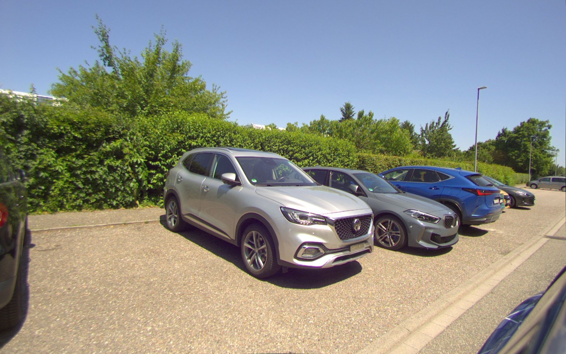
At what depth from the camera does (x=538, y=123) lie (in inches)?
2686

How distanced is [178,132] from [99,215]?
9.62ft

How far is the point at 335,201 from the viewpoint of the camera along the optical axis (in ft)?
12.2

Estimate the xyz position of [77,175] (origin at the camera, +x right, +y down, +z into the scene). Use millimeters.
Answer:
(-4630, 43, 6721)

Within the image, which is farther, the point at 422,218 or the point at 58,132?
the point at 58,132

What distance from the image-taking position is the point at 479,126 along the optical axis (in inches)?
966

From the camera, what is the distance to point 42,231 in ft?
16.9

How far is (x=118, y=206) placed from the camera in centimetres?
736

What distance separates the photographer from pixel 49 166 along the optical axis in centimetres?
638

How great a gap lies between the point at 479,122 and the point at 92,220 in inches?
1109

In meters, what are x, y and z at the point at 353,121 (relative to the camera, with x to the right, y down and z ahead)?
(4.75, -3.19, 18.79)

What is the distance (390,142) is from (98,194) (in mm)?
16581

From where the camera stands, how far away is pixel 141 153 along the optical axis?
25.0ft

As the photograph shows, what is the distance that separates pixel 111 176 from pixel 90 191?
576 mm

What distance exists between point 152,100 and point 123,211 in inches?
139

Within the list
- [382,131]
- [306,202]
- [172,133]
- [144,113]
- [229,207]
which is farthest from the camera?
[382,131]

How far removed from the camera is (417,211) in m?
5.27

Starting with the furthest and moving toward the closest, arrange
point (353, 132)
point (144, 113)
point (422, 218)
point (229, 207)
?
point (353, 132)
point (144, 113)
point (422, 218)
point (229, 207)

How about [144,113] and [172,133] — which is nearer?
[172,133]

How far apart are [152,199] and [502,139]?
8778cm

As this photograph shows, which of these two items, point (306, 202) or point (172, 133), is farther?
point (172, 133)

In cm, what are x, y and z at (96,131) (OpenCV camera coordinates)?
(-434, -97, 694)

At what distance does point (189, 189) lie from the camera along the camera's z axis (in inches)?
209
